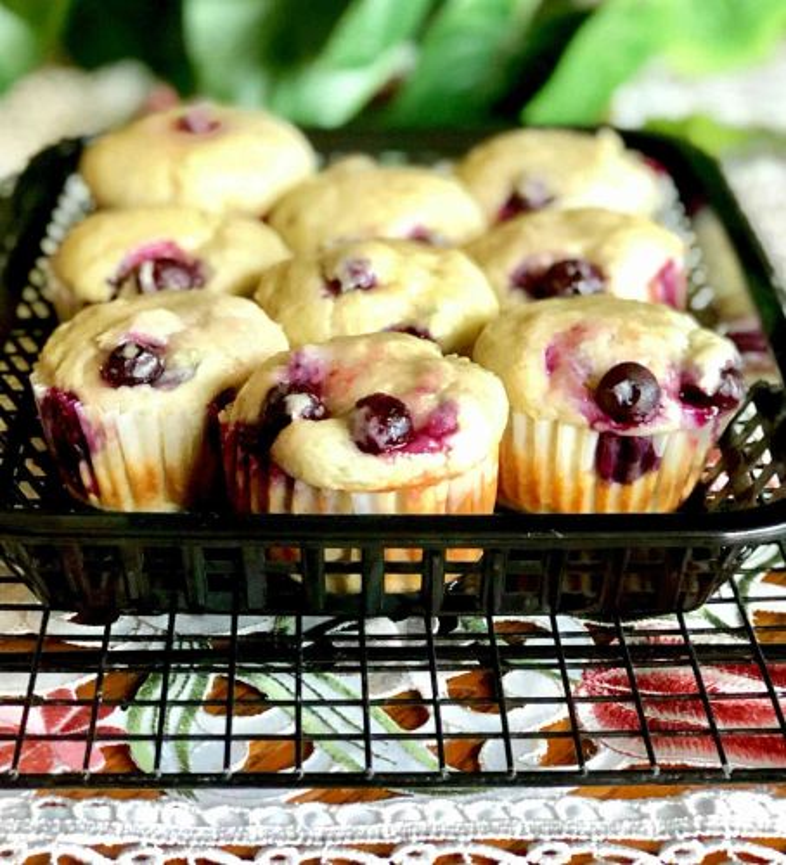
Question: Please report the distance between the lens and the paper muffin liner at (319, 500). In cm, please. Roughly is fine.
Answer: 45 cm

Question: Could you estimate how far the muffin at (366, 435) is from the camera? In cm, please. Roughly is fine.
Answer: 44 cm

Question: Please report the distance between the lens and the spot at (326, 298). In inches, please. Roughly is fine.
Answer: 20 in

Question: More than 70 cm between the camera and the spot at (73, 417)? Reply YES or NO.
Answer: NO

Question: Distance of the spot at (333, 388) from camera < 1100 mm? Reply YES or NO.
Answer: YES

